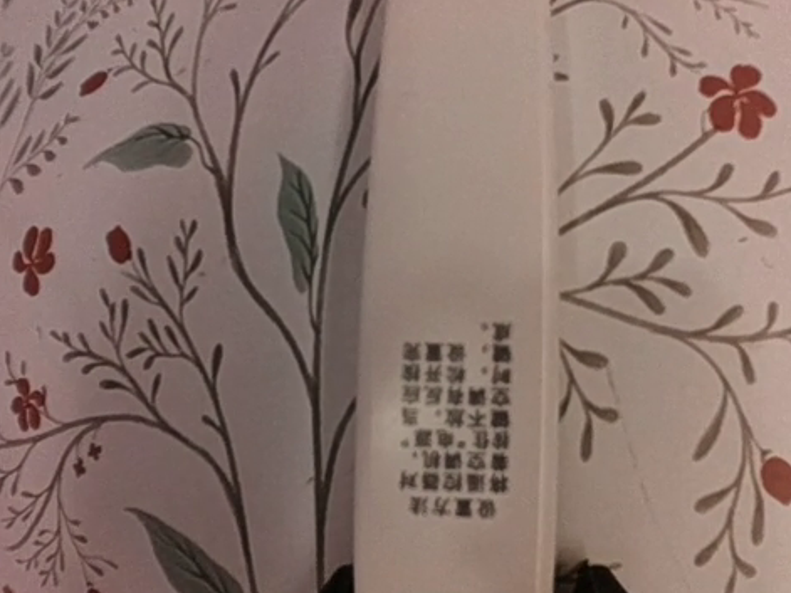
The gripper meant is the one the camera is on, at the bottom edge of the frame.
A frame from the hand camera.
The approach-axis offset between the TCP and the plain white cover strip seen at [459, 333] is 0.006 metres.
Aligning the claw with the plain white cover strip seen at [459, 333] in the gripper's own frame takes 0.002 metres to the left and 0.050 metres up.
